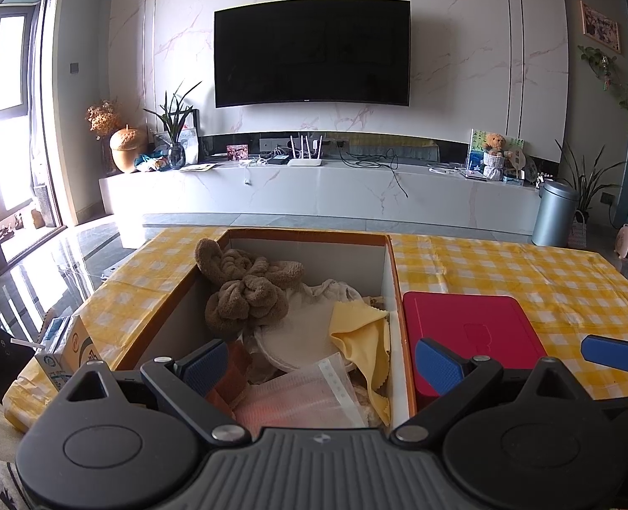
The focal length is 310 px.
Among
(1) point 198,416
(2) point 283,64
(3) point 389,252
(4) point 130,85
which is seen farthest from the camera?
(4) point 130,85

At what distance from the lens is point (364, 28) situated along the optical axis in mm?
1438

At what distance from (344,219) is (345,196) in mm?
137

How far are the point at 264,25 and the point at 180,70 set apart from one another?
2.249 feet

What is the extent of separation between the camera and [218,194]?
1.908 meters

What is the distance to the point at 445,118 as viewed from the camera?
5.592 feet

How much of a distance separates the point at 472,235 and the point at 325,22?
151.4 centimetres

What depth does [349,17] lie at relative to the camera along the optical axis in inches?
55.80

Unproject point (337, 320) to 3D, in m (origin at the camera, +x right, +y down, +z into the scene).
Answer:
(0.025, 0.070, 0.331)

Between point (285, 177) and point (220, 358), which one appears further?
point (285, 177)

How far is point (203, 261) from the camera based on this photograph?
1.063ft

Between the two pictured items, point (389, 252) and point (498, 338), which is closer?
point (498, 338)

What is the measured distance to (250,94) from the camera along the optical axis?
1.739 m

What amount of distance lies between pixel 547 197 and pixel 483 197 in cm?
40.9

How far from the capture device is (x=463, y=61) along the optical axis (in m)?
1.503

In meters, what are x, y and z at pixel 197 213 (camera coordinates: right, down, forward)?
(-0.775, -0.282, 1.983)

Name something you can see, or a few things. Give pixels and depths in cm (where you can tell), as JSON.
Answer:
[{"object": "red lidded box", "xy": [471, 331], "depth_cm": 22.6}, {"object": "straw", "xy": [28, 343]}, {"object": "brown fluffy towel", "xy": [247, 290], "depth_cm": 31.7}, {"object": "TV console", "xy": [320, 184], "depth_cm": 178.7}, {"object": "yellow cloth", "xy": [364, 344], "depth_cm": 29.7}, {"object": "grey bin", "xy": [552, 211], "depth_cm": 140.7}]

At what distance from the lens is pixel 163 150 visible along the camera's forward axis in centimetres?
200.2
